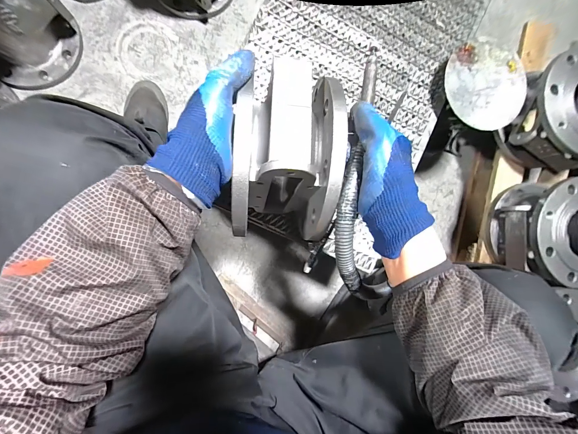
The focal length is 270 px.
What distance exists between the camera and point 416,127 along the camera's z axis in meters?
0.52

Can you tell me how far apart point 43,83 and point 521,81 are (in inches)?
38.28

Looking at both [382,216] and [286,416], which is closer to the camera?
[382,216]

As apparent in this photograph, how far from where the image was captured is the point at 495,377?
0.21m

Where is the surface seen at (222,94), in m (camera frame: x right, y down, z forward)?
(-0.059, -0.107, 0.236)

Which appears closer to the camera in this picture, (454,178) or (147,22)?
(147,22)

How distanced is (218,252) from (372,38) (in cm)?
56.3

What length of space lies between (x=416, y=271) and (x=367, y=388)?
16.7 cm

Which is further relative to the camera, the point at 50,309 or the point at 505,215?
the point at 505,215

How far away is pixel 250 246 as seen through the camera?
0.68 m

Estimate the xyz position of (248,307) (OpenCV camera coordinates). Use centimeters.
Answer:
(-9.9, 21.9, 65.2)

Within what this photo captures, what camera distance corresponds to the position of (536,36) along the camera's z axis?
2.050 ft

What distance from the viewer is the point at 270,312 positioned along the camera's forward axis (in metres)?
0.68

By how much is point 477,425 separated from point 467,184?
2.377ft

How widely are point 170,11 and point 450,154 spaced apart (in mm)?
798

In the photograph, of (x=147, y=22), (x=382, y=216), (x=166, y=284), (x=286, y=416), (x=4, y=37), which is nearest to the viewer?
(x=166, y=284)

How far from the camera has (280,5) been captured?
48.1 centimetres

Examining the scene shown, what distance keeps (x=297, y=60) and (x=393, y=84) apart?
0.623 ft

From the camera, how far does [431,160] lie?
73.6 cm

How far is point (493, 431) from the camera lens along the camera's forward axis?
20.1cm

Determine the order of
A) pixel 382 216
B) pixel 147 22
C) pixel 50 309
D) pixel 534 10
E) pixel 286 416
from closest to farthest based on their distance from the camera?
pixel 50 309, pixel 382 216, pixel 286 416, pixel 147 22, pixel 534 10

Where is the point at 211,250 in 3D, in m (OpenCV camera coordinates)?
(-0.190, 0.082, 0.663)

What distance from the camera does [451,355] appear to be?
218 millimetres
